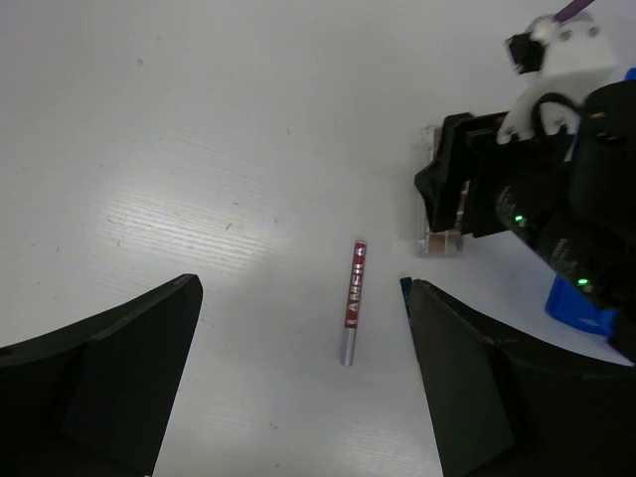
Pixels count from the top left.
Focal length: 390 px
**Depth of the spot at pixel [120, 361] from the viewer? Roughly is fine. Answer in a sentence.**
The z-distance from the camera to the spot at pixel [120, 361] is 9 cm.

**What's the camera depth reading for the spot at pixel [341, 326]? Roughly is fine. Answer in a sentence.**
The spot at pixel [341, 326] appears at a camera distance of 42 cm.

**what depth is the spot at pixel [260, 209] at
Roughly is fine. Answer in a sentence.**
The distance from the camera to the spot at pixel [260, 209] comes out to 41 cm.

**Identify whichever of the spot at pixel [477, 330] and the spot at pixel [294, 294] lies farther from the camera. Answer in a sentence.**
Of the spot at pixel [477, 330] and the spot at pixel [294, 294], the camera is farther from the spot at pixel [294, 294].

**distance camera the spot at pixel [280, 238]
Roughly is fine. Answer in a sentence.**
The distance from the camera to the spot at pixel [280, 238] is 41 cm.

